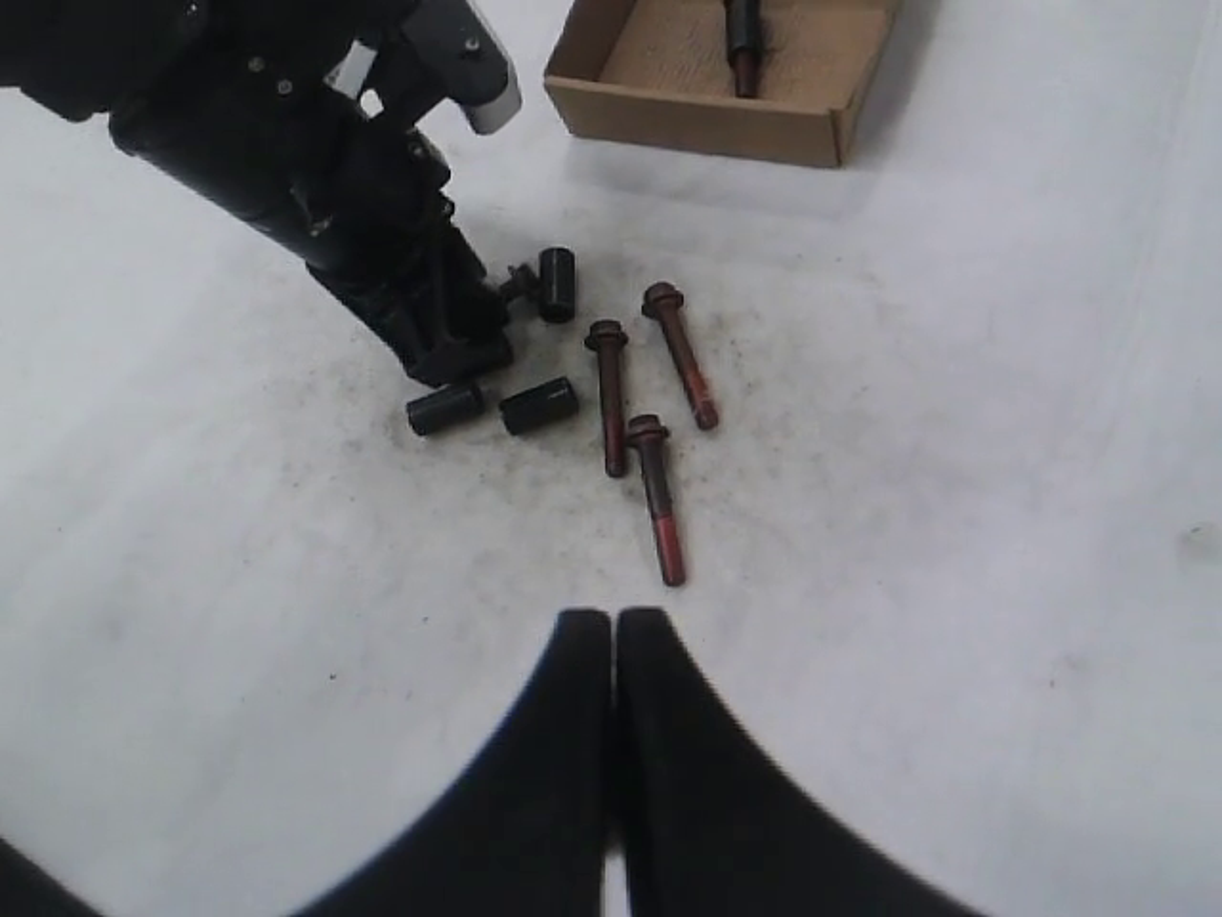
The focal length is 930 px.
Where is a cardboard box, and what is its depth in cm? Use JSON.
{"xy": [638, 71], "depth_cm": 51.2}
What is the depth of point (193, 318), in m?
0.531
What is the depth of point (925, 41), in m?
0.468
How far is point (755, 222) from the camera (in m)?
0.452
